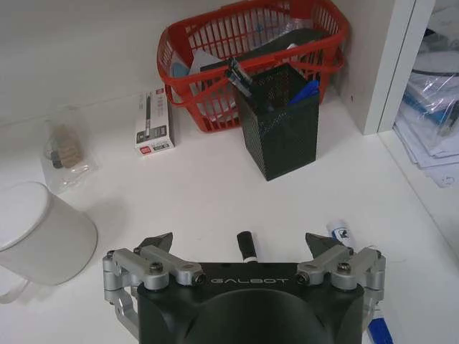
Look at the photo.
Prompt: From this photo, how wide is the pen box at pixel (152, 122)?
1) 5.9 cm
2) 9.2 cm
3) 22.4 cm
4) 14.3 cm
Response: 1

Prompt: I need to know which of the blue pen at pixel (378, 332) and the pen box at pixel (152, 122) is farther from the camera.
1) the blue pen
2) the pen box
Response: 2

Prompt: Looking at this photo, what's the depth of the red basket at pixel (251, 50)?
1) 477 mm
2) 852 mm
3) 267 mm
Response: 1

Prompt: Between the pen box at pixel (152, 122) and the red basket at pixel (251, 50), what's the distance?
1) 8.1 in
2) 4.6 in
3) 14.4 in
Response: 1

